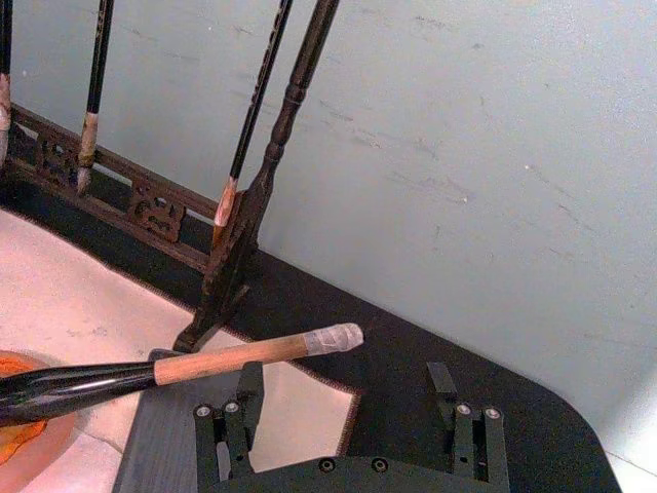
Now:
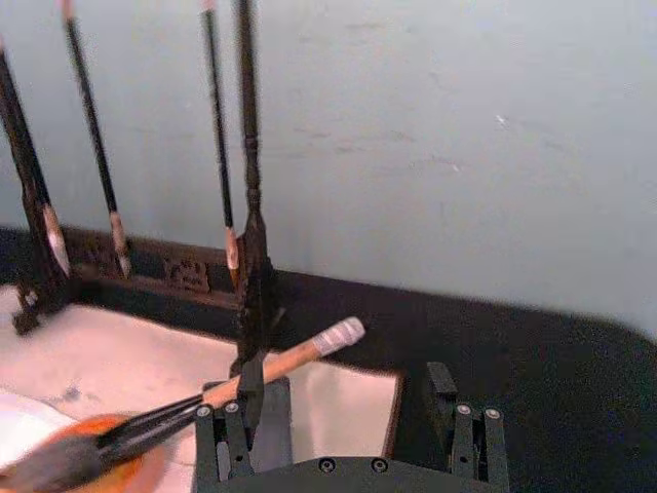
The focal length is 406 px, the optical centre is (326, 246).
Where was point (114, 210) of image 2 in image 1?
[95, 109]
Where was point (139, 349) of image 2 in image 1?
[66, 282]
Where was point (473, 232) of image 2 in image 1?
[458, 267]
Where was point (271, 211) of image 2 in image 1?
hidden
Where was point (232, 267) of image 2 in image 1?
[219, 223]
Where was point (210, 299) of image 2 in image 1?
[176, 251]
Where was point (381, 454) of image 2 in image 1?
hidden
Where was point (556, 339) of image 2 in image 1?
[504, 395]
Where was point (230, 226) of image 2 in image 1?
[235, 177]
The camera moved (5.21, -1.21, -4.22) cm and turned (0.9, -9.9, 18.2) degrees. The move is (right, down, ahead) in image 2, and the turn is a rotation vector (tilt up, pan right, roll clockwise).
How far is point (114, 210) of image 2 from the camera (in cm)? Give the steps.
Match in image 1: (95, 109)
Lens distortion: small
With the camera's turn undone = (95, 109) rotated by (-0.9, 9.9, -18.2) degrees = (153, 189)
Parallax in x = 153 − 114 = 39 px
Pixels from centre = 153 − 326 = -173 px
Depth = (focal length × move right − pixels from centre × move ahead) ÷ parallax = (406 × 5.21 − (-173) × (-4.22)) ÷ 39 = (2115.26 − 730.06) ÷ 39 = 1385.2 ÷ 39 = 35.5 cm
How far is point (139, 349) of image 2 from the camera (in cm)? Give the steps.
Match in image 1: (66, 282)
Lens distortion: small
With the camera's turn undone = (66, 282) rotated by (-0.9, 9.9, -18.2) degrees = (177, 348)
Parallax in x = 177 − 139 = 38 px
Pixels from centre = 177 − 326 = -149 px
Depth = (focal length × move right − pixels from centre × move ahead) ÷ parallax = (406 × 5.21 − (-149) × (-4.22)) ÷ 38 = (2115.26 − 628.78) ÷ 38 = 1486.48 ÷ 38 = 39.1 cm
